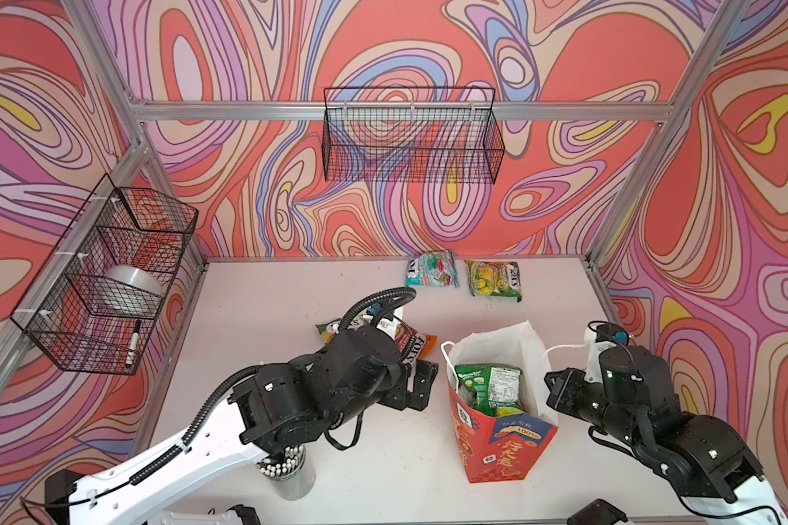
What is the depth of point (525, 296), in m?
1.16
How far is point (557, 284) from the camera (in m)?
1.18
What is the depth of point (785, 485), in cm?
68.4
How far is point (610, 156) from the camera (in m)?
1.04
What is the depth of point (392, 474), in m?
0.84
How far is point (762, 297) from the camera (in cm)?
72.0
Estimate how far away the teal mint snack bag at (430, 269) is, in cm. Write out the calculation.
Endpoints: (404, 269), (457, 269)
Actual span ≈ 15.4 cm
Span in the image = 457 - 404 = 53 px
Focal length ≈ 410 px
Distance from the camera = focal length × actual span / span in the image = 410 × 15.4 / 53 = 119.1 cm
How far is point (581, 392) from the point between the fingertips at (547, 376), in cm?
11.1
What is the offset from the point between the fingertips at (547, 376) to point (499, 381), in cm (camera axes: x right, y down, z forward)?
-5.2, 2.9, 10.1
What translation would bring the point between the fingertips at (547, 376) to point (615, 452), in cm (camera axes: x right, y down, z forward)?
1.7, 6.5, -17.1
